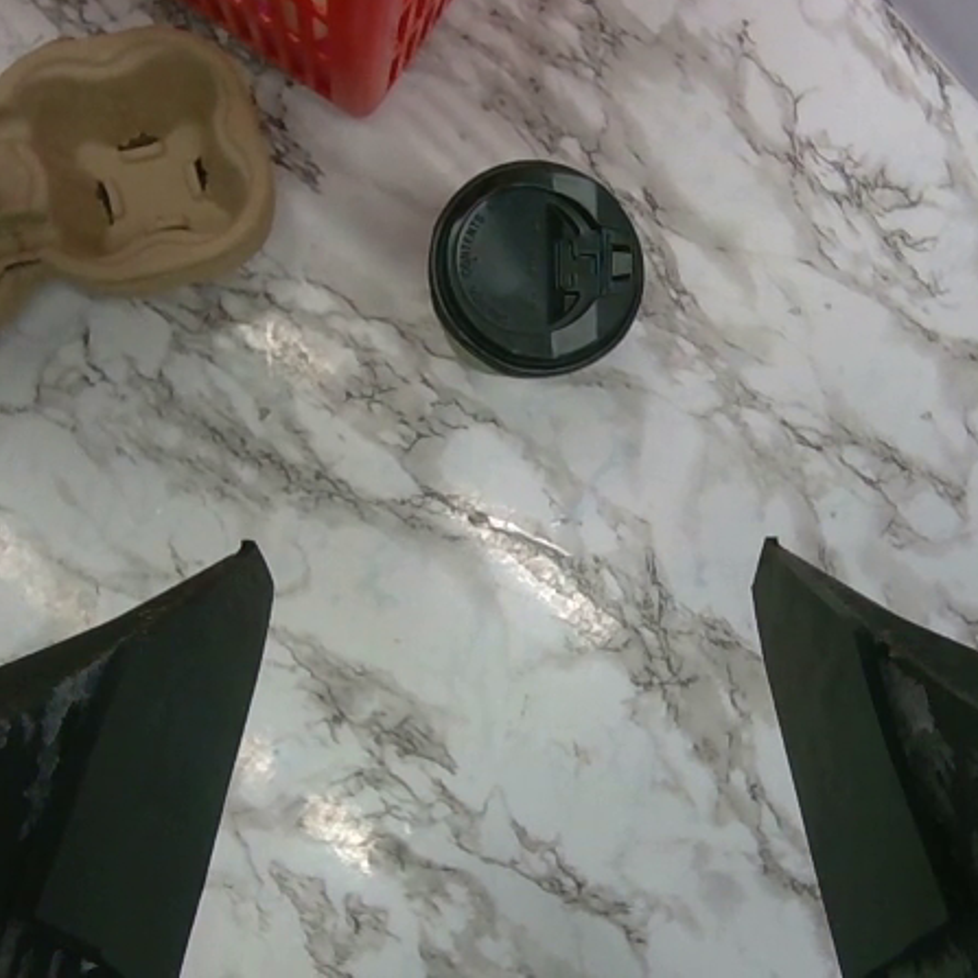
Where does the carrier at (x=36, y=180) sit, left or right, with respect to the gripper? Tell me briefly.
Answer:
My answer: left.
How far should I advance the hand so its fingertips are level with the carrier at (x=36, y=180) (centimeters)? Tell me briefly.
Answer:
24.1 centimeters or so.
